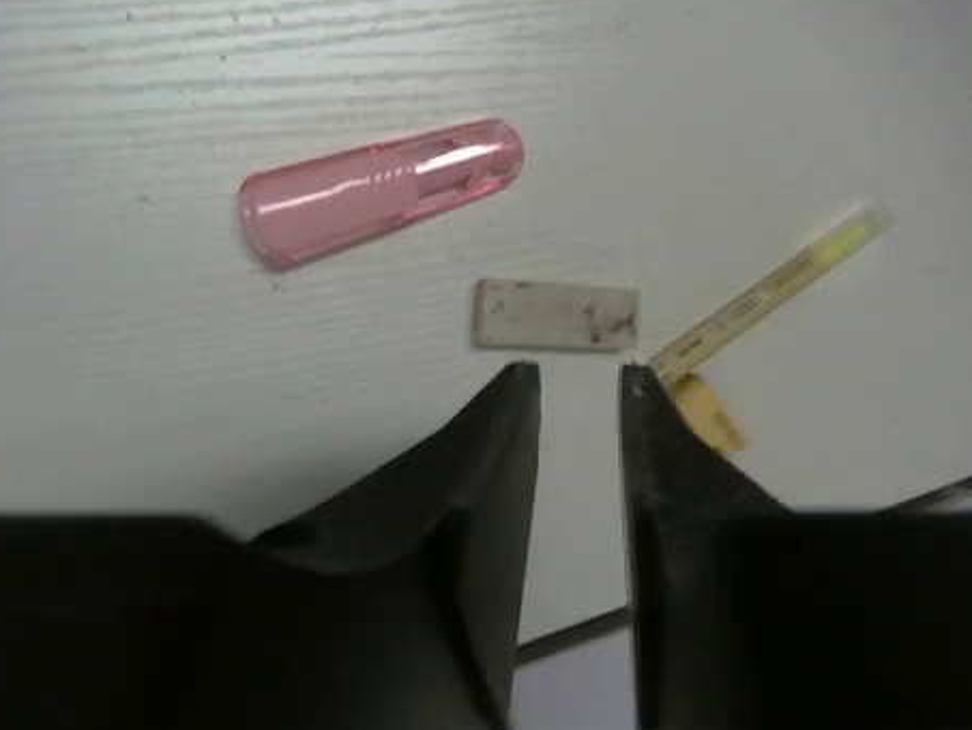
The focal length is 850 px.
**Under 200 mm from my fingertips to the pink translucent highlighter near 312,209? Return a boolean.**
True

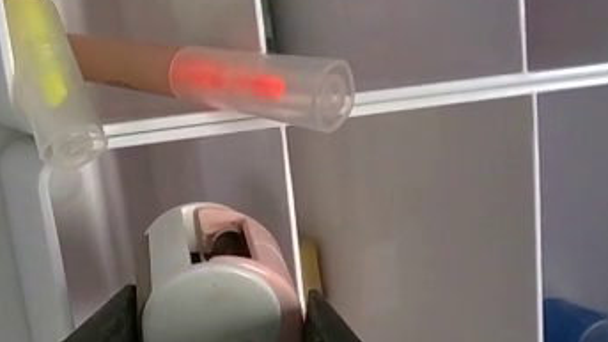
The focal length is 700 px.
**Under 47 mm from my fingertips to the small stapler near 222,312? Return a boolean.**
True

